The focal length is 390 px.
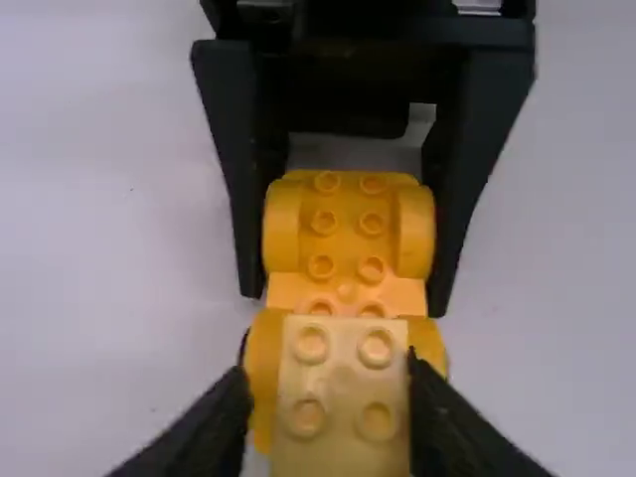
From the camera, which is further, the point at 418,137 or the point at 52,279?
the point at 418,137

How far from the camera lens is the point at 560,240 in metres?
0.156

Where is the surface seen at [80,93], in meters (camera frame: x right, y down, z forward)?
(-0.123, -0.074, 0.192)

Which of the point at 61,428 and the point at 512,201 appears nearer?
the point at 61,428

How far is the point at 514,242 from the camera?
156 mm

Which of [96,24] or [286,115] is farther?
[96,24]

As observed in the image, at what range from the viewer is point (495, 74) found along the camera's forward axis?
0.356ft

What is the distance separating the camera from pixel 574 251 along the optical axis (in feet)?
0.505

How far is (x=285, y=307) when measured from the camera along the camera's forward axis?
0.397 ft

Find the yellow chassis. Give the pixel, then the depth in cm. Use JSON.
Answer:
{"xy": [345, 242], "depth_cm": 12.7}

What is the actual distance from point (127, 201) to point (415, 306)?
0.127 metres

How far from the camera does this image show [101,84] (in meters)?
0.194

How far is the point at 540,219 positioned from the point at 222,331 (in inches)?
5.31

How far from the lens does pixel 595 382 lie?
0.437 ft

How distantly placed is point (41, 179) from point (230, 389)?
6.02 inches

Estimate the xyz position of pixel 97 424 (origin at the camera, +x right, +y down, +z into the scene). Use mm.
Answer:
(-76, 61, 128)

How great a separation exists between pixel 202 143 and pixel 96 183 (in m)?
0.049

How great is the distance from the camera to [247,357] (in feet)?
0.341
